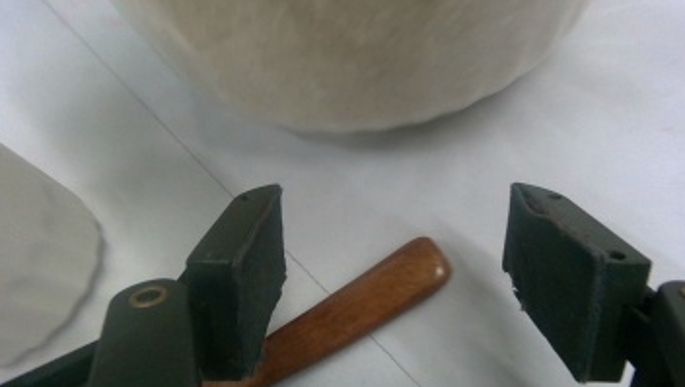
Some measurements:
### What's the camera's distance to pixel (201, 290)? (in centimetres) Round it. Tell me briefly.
Looking through the camera, pixel (201, 290) is about 7 centimetres away.

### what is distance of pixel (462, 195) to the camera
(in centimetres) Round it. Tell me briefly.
The camera is separated from pixel (462, 195) by 13 centimetres.

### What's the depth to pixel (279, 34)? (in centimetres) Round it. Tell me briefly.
The depth of pixel (279, 34) is 9 centimetres.

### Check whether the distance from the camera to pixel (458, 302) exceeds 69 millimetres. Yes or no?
yes

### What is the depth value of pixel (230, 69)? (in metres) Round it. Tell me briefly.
Pixel (230, 69) is at a depth of 0.11 metres.

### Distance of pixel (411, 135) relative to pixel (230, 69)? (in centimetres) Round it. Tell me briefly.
Measured point to point, pixel (230, 69) and pixel (411, 135) are 7 centimetres apart.

